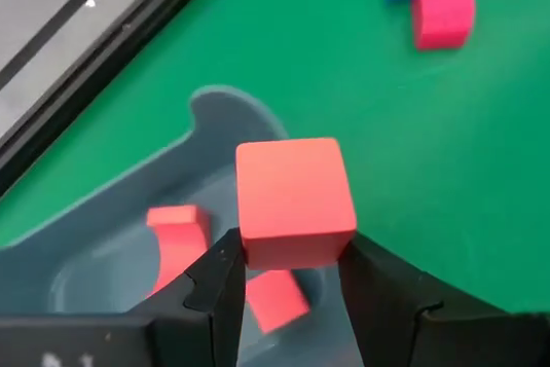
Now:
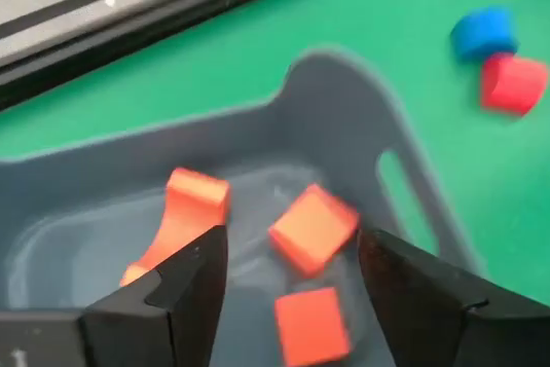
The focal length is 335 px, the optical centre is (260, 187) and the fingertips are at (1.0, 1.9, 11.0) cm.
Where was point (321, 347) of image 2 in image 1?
[285, 314]
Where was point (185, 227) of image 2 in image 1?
[180, 246]
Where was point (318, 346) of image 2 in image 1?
[282, 313]
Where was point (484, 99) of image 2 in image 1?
[417, 40]
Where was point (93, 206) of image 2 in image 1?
[97, 245]
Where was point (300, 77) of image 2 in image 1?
[202, 112]
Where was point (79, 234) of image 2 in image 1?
[95, 270]
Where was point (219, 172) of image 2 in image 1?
[186, 191]
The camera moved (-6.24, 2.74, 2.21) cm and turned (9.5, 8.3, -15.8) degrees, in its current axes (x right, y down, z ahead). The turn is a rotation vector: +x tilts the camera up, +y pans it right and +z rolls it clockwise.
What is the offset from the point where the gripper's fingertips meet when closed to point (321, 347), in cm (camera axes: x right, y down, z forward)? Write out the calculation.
Same point in image 1: (285, 314)
Lens distortion: small
Without the rotation = (285, 314) rotated by (-9.5, -8.3, 15.8) degrees = (190, 378)
Disparity in x = 190 - 321 = -131 px
Pixels from centre = 190 - 260 = -70 px
Depth = (focal length * move right - pixels from centre * move ahead) / disparity = (335 * (-6.24) - (-70) * 2.21) / (-131) = (-2090.4 - (-154.7)) / (-131) = -1935.7 / (-131) = 14.8 cm
Right of the camera = (x - centre x) * depth / focal length = (321 - 260) * 14.8 / 335 = 2.7 cm
Down from the camera = (y - centre y) * depth / focal length = (347 - 187) * 14.8 / 335 = 7.1 cm
From the fingertips = (right, down, depth) - fingertips = (2.7, 7.1, 14.8) - (1.0, 1.9, 11.0) = (1.7, 5.2, 3.8) cm
Is that point where the fingertips would close? no
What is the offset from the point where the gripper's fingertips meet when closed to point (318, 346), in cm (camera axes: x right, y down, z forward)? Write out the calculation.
Same point in image 1: (282, 313)
Lens distortion: small
Without the rotation = (282, 313) rotated by (-9.5, -8.3, 15.8) degrees = (187, 377)
Disparity in x = 187 - 318 = -131 px
Pixels from centre = 187 - 260 = -73 px
Depth = (focal length * move right - pixels from centre * move ahead) / disparity = (335 * (-6.24) - (-73) * 2.21) / (-131) = (-2090.4 - (-161.33)) / (-131) = -1929.07 / (-131) = 14.7 cm
Right of the camera = (x - centre x) * depth / focal length = (318 - 260) * 14.7 / 335 = 2.5 cm
Down from the camera = (y - centre y) * depth / focal length = (346 - 187) * 14.7 / 335 = 7.0 cm
From the fingertips = (right, down, depth) - fingertips = (2.5, 7.0, 14.7) - (1.0, 1.9, 11.0) = (1.5, 5.1, 3.7) cm
Is that point where the fingertips would close? no
